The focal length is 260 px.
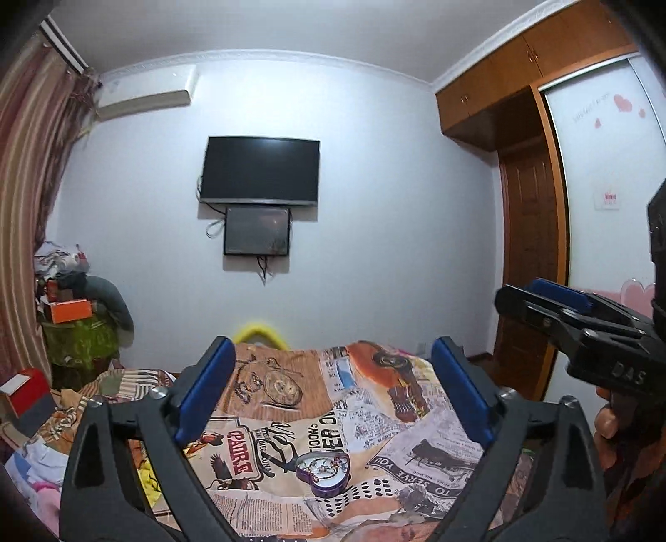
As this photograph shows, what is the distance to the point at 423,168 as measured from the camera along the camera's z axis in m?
1.818

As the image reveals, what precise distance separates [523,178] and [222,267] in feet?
8.184

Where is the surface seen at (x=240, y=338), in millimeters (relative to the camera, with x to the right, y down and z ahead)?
(-586, 442, 1499)

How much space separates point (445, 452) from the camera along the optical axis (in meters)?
0.387

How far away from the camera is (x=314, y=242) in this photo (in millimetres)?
1629

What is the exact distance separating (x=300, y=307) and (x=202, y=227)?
32.06 inches

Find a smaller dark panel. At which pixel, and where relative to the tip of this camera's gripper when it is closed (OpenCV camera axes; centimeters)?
[257,232], offset (-45.1, -25.1, 132.8)

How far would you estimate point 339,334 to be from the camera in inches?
67.30

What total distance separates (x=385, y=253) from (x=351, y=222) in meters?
0.323

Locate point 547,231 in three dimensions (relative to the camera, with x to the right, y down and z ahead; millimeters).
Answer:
(1695, -296, 1480)

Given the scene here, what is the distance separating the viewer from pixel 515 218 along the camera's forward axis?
5.979 ft

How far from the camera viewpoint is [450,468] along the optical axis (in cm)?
32.5

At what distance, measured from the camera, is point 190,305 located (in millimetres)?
1435

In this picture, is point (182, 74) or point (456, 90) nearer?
point (182, 74)

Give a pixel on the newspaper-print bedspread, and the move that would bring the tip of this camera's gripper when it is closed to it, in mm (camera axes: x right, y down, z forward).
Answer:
[416, 455], offset (162, 328, 252)

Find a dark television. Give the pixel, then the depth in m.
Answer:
(260,171), 1.442 m

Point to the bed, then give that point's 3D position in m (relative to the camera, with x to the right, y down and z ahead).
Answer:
(291,400), at (-0.128, 0.403, 0.701)

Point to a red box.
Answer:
[25, 392]

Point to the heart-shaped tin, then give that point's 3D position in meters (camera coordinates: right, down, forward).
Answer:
[323,473], at (-0.019, 0.365, 0.348)

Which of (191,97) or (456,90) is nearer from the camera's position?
(191,97)

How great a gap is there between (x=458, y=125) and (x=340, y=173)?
1.095 m

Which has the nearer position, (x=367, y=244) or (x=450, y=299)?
(x=367, y=244)

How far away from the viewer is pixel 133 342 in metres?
1.319
